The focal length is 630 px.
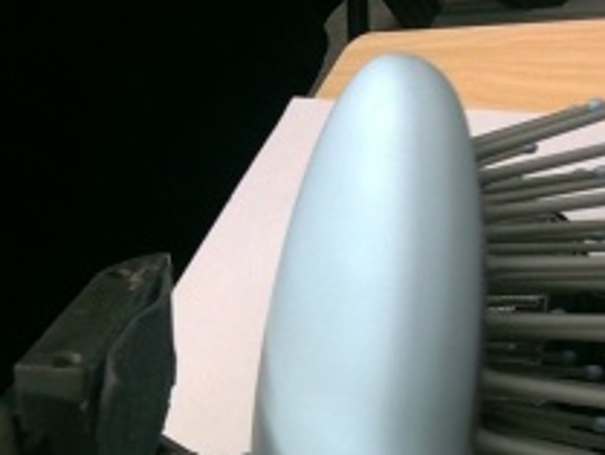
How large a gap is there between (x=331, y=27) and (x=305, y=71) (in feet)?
0.686

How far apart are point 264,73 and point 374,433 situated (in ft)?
4.897

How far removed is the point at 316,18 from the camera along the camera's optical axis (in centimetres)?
161.7

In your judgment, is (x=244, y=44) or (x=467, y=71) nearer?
(x=467, y=71)

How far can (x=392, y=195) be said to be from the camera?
3.36 inches

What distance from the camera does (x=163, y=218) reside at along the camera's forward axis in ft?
4.403

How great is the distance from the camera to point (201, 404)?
0.471 metres

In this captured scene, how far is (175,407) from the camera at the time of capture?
48.7 centimetres

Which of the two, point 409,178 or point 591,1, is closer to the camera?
point 409,178

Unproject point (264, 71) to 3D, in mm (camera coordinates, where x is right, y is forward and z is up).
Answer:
(-88, 1501, 367)

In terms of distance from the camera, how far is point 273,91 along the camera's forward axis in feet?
5.024

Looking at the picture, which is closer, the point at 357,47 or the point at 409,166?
the point at 409,166

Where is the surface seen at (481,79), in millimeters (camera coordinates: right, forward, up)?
(141, 501, 116)

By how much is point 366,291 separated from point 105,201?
4.016 ft

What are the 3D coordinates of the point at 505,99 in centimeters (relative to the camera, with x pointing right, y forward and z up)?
(15.1, 47.3, 9.5)

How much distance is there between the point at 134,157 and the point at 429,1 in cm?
85.9

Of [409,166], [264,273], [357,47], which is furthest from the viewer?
[357,47]

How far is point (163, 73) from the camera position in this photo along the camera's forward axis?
1293 millimetres

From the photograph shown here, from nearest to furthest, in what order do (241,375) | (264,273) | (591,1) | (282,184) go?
(241,375), (264,273), (282,184), (591,1)

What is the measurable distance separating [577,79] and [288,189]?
23.9cm

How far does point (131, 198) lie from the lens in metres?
1.276

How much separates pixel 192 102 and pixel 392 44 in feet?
2.709

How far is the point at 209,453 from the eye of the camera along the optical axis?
44.1 centimetres
